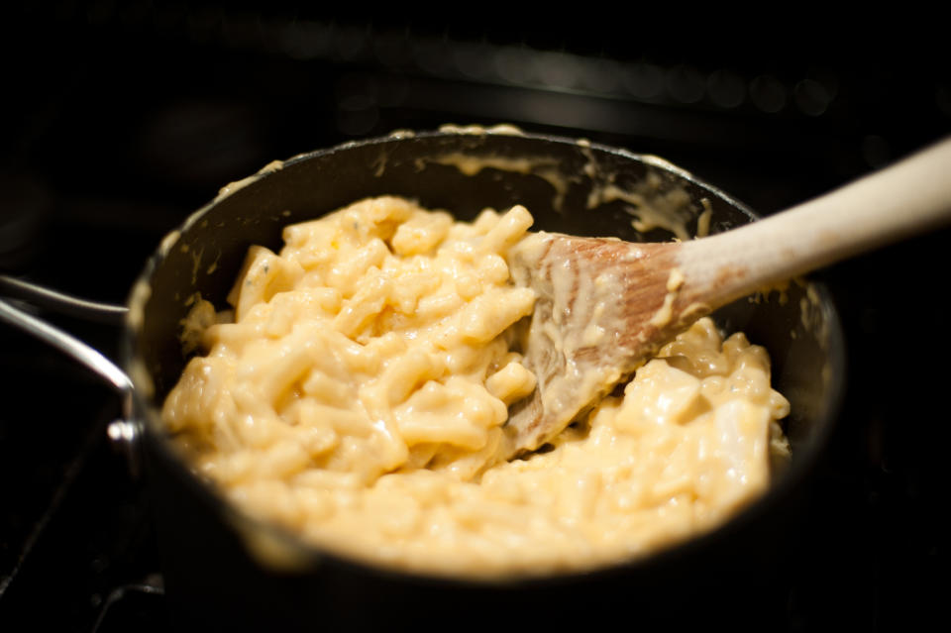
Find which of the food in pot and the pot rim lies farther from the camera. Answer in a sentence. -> From the camera's viewpoint, the farther of the food in pot and the pot rim is the food in pot.
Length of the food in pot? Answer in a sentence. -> The overall length of the food in pot works out to 6.7 in.
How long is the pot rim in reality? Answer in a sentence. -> The span of the pot rim along its longest direction is 6.5 in.
